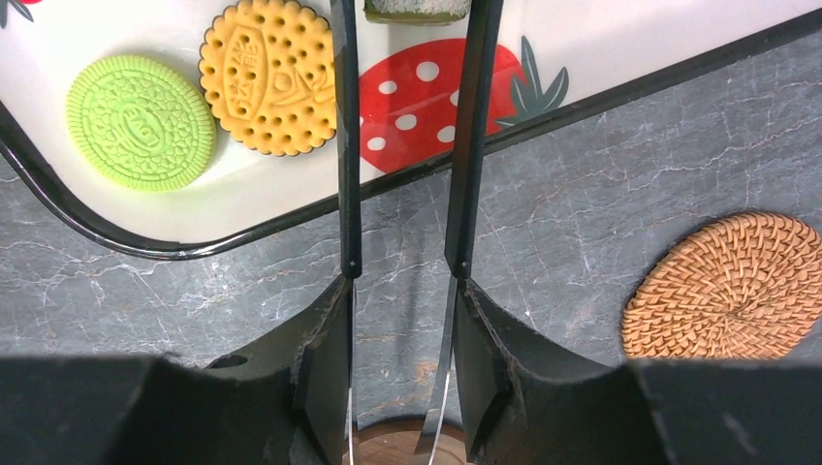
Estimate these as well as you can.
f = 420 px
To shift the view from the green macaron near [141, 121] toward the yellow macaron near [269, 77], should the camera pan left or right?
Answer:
right
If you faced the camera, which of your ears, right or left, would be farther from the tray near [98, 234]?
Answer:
left
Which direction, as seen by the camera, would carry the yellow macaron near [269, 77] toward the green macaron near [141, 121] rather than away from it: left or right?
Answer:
left
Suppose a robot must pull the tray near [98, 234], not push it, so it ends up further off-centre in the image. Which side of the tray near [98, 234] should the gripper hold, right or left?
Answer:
left
